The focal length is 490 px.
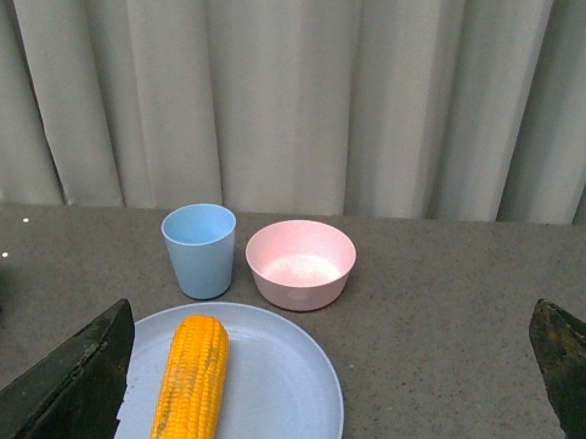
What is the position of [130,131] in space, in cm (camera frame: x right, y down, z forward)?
(-21.9, -11.8, 64.5)

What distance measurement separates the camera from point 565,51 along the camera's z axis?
576 millimetres

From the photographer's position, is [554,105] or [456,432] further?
[554,105]

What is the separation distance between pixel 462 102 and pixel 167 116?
38.2 centimetres

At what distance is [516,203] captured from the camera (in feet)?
2.291

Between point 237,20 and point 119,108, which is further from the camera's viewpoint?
point 119,108

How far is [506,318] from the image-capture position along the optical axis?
51.7cm

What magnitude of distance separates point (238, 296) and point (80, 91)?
1.060 ft

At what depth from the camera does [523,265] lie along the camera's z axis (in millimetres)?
594

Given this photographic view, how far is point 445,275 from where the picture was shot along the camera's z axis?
577 mm

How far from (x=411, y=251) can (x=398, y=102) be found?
0.187 m

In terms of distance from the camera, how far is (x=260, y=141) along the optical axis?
633 mm

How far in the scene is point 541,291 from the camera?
555 millimetres

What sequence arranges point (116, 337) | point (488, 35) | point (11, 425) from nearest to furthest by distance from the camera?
point (11, 425) → point (116, 337) → point (488, 35)

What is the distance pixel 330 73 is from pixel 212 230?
0.236 metres

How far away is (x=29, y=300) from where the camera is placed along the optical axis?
1.734ft

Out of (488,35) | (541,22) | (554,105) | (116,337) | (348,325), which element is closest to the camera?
(116,337)

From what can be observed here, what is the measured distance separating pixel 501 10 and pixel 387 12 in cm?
13.1

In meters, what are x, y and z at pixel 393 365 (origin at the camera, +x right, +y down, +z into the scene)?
(0.094, 0.137, 0.461)

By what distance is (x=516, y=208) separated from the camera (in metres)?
0.702

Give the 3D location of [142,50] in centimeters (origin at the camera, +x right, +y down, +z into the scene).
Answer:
(-17.6, -19.8, 55.5)

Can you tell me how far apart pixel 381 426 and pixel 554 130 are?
1.458 feet

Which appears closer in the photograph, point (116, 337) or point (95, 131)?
point (116, 337)
